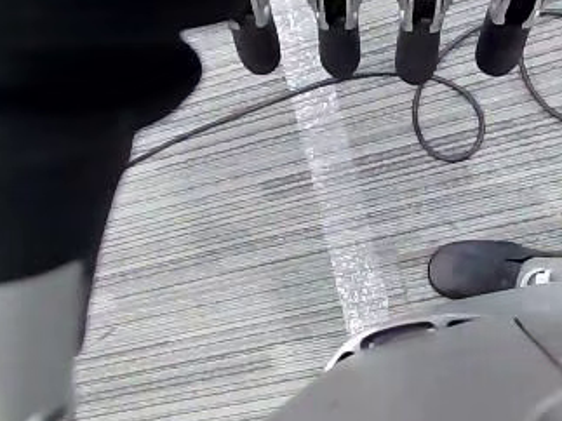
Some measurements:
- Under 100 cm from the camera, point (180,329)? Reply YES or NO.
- YES.
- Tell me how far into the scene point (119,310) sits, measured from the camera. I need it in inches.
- About 28.2 in.
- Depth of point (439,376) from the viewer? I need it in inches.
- About 4.1 in.
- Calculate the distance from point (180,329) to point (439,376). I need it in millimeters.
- About 617 mm.
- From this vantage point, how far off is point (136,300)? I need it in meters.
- About 0.708 m.
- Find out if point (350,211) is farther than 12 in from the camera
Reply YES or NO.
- YES.
